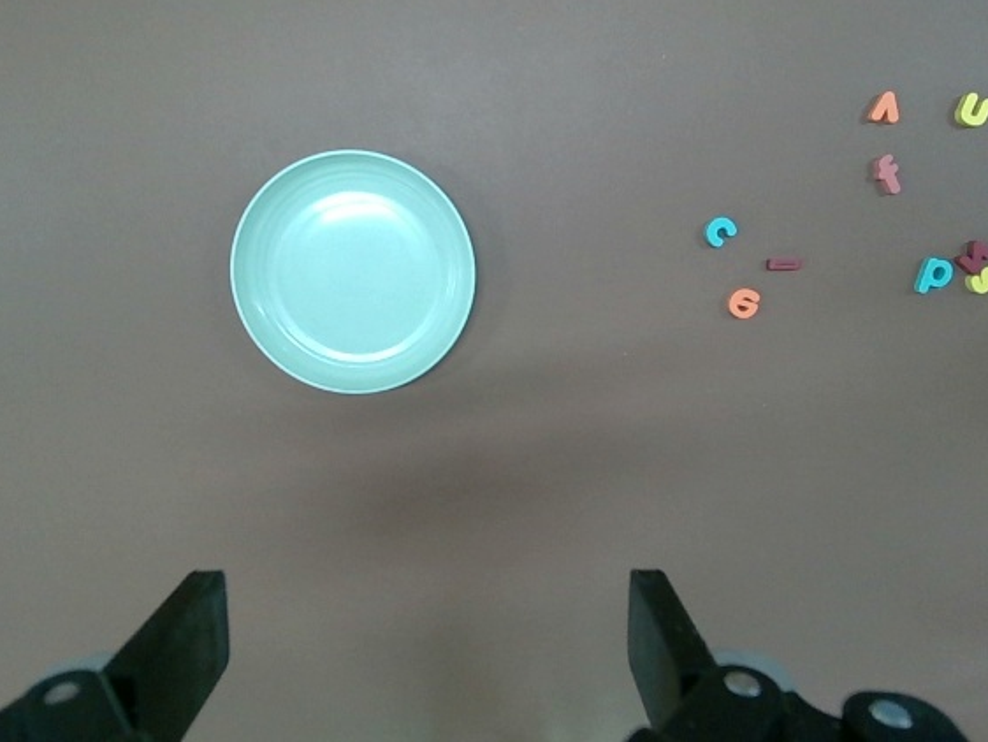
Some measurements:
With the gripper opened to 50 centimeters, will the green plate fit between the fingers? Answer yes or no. yes
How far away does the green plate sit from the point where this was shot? about 56.6 centimeters
